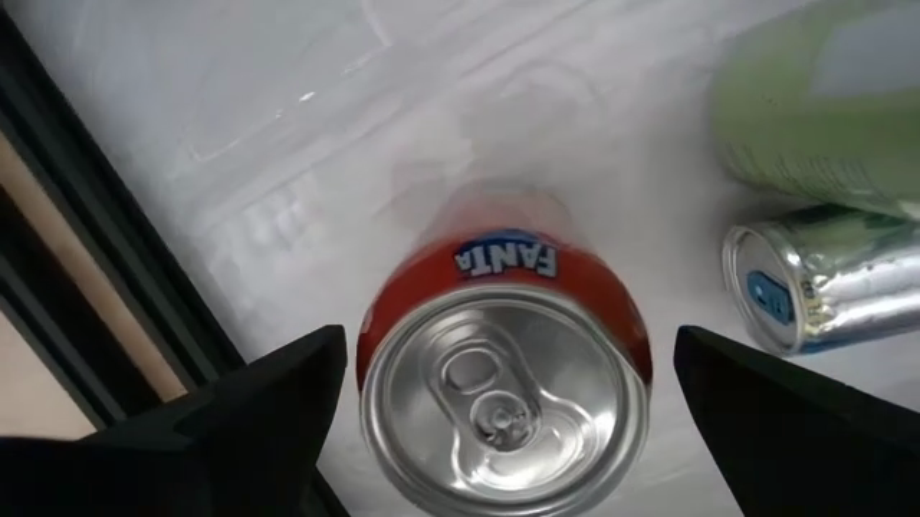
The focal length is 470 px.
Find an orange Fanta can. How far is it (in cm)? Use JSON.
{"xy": [502, 388], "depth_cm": 9.0}
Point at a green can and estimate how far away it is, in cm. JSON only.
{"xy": [820, 102], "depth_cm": 11.8}
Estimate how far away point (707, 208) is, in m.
0.198
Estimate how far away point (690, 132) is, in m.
0.191
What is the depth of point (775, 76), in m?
0.138
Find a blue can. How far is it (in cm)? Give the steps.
Location: (827, 287)
Endpoints: (812, 209), (842, 345)
Size in pixels = √((842 − 812)² + (345 − 209)²) = 139 px
Real size ≈ 4.9 cm
Distance from the camera = focal length × real size ÷ size in pixels = 470 × 4.9 ÷ 139 = 16.6 cm
